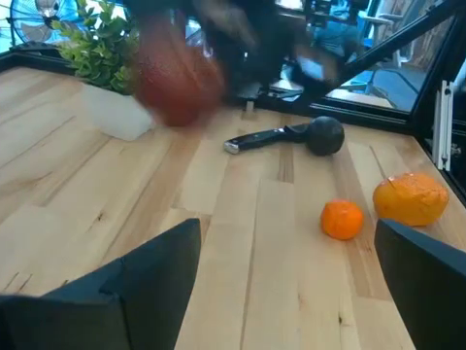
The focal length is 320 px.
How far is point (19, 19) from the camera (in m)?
2.55
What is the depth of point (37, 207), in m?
0.29
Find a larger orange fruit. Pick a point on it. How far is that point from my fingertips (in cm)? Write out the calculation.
Where the fingertips would meet: at (294, 233), depth ~ 11.0 cm
Larger orange fruit: at (411, 197), depth ~ 33.3 cm
Forward = object depth - fingertip depth = 33.3 - 11.0 = 22.3 cm
Right of the fingertips ~ 14.5 cm
Down from the fingertips ~ 0.2 cm
Straight-line distance = sqrt(forward**2 + right**2 + down**2) = sqrt(22.3**2 + 14.5**2 + 0.2**2) = 26.6 cm
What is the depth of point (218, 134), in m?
0.47
